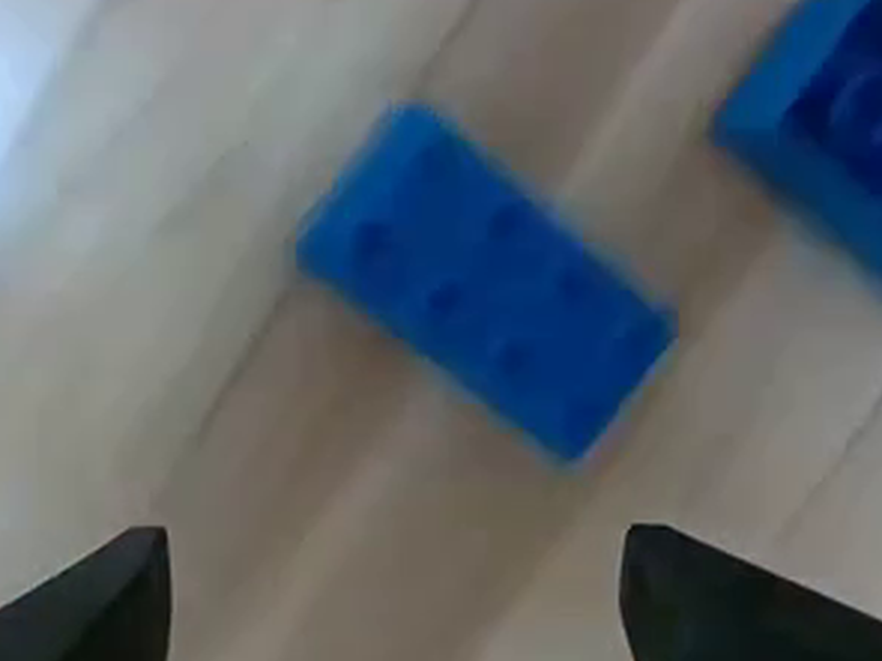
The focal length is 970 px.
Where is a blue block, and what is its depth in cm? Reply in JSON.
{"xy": [432, 243], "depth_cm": 16.2}
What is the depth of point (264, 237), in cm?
17.6
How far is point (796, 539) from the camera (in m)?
0.211
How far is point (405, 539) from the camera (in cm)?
19.5
